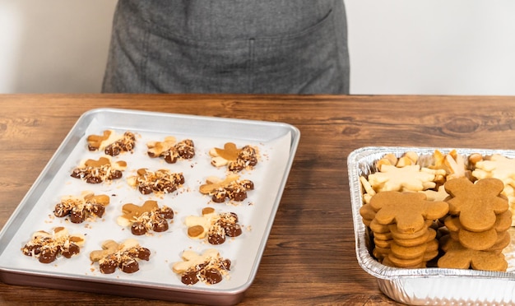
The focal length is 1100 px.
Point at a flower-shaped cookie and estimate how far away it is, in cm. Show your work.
Location: (403, 178)
Edges: (368, 180), (444, 173)
Size in pixels = √((444 - 368)² + (180 - 173)²) = 76 px
Real size ≈ 9.9 cm
Distance from the camera = focal length · real size / size in pixels = 1100 · 9.9 / 76 = 143.3 cm
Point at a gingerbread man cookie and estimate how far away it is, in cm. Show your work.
Location: (406, 210)
Edges: (371, 206), (446, 213)
Size in pixels = √((446 - 371)² + (213 - 206)²) = 75 px
Real size ≈ 8.9 cm
Distance from the camera = focal length · real size / size in pixels = 1100 · 8.9 / 75 = 130.5 cm
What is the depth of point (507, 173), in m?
1.421
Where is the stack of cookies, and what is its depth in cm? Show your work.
Location: (475, 225)
Edges: (473, 268), (480, 179)
Size in pixels = √((480 - 473)² + (268 - 179)²) = 89 px
Real size ≈ 10.5 cm
Distance from the camera = focal length · real size / size in pixels = 1100 · 10.5 / 89 = 129.8 cm
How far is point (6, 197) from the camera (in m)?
1.552
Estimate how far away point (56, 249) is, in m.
1.393
